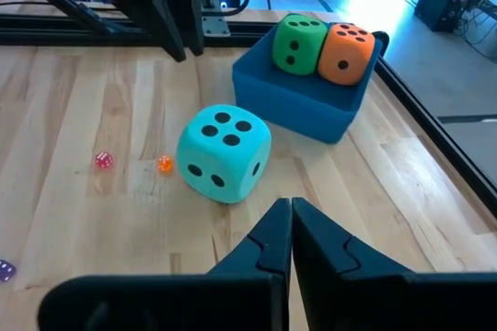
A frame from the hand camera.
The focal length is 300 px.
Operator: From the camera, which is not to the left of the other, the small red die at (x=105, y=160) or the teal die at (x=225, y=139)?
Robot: The teal die.
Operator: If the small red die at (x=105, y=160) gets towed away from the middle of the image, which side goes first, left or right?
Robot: Left.
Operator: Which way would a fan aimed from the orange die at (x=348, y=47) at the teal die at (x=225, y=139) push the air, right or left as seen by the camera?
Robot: Left.
